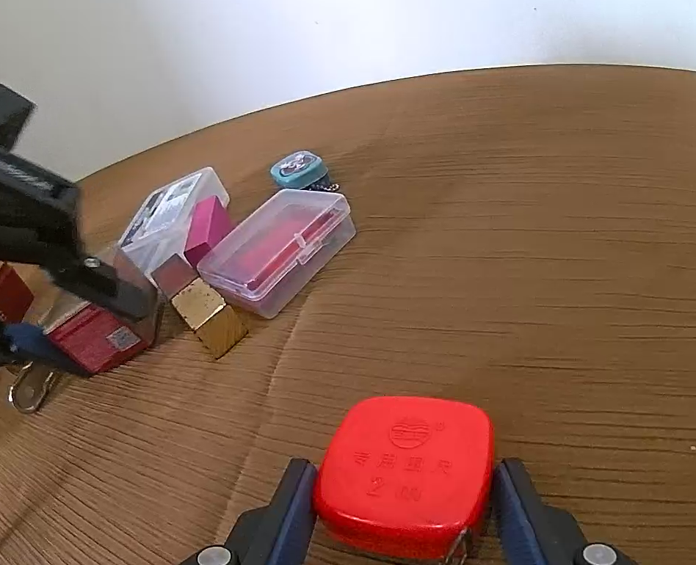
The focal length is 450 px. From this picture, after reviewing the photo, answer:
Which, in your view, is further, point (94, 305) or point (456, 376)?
point (94, 305)

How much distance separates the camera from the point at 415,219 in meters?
0.246

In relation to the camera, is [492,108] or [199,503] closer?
[199,503]

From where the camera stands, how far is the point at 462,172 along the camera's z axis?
27.0 cm

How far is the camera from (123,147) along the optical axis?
26.93 inches

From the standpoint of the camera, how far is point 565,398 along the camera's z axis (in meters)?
0.137

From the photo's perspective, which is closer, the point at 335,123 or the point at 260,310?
the point at 260,310

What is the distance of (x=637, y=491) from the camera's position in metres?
0.104

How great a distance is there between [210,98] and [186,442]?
20.64 inches

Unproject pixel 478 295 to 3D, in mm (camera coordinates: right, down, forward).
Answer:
(55, 5, 187)

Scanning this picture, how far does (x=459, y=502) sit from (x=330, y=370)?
9.3 centimetres

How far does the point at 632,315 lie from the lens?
0.152 metres

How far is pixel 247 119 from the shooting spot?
54.5 centimetres

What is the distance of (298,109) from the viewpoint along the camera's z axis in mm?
501

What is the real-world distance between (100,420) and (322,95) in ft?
1.438

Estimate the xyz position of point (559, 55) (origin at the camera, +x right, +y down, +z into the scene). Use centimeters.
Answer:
(20.2, -24.0, 38.7)

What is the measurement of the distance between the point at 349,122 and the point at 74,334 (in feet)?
0.972

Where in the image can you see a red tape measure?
(407, 469)
